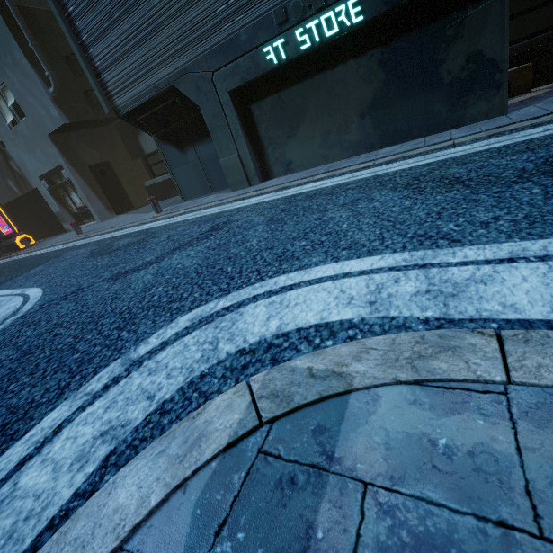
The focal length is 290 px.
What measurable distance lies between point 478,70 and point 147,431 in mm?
6834

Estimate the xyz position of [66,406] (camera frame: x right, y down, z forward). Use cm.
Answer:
(-132, 82, 183)

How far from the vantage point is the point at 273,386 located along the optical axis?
4.52 ft

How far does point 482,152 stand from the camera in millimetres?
3659

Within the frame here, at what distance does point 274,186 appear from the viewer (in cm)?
654

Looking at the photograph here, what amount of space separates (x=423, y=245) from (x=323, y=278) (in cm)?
77

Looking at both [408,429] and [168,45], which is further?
[168,45]

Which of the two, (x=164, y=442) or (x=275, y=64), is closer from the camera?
(x=164, y=442)

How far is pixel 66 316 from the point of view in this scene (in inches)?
133

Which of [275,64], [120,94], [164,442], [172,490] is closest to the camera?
[172,490]

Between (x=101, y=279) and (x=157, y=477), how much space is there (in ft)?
13.0

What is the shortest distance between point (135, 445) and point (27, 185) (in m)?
19.0

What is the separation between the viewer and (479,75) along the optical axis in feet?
16.0

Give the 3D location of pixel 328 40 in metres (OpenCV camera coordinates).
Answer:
(0.98, -4.41, 5.31)

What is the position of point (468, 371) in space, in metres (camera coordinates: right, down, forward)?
(0.74, 0.37, 1.12)

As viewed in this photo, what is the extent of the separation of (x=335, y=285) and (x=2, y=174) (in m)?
20.8

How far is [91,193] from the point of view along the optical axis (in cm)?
1359

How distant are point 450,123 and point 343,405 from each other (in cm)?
619

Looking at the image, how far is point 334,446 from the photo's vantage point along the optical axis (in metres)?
1.06

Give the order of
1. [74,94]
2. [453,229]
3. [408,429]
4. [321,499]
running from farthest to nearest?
[74,94] → [453,229] → [408,429] → [321,499]

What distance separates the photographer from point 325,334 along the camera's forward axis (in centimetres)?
166

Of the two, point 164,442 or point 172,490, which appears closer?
point 172,490

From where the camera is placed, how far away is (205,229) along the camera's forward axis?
16.5ft
